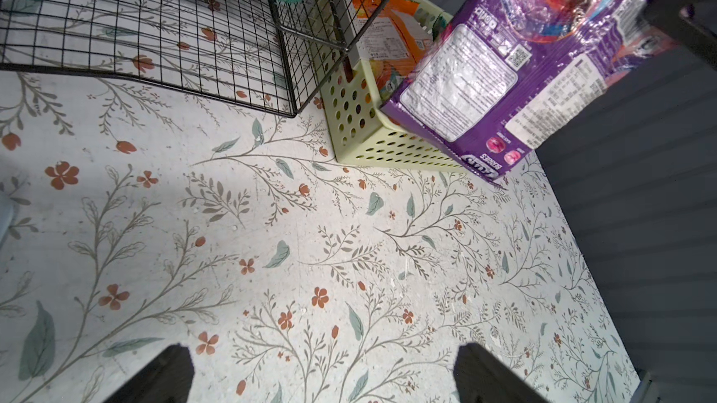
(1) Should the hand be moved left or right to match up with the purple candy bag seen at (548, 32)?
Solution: Right
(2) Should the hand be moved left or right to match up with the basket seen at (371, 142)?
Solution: Right
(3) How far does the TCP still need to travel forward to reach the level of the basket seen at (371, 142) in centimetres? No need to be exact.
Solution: 20 cm
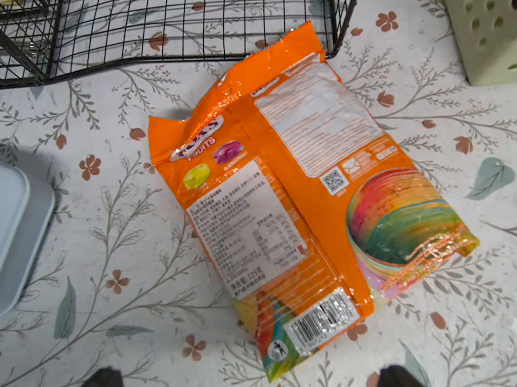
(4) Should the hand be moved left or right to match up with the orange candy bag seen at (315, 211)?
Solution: Right
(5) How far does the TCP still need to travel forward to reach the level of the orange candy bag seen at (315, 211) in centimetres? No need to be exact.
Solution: 8 cm
